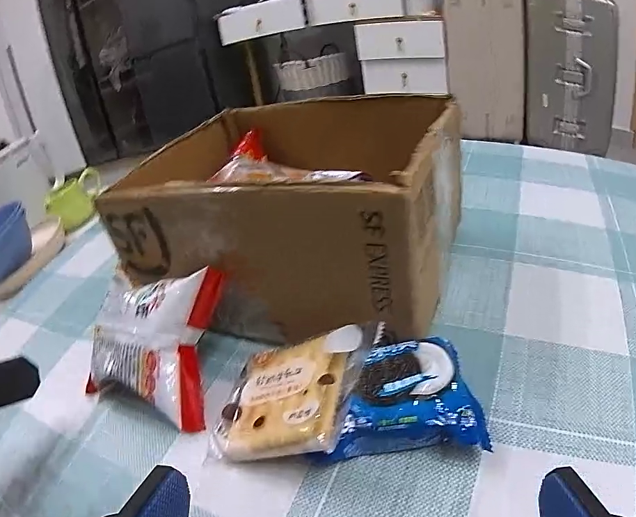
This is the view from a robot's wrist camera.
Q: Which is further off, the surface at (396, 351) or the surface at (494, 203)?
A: the surface at (494, 203)
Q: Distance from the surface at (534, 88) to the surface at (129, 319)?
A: 1752 millimetres
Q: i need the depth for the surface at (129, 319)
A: 224 millimetres
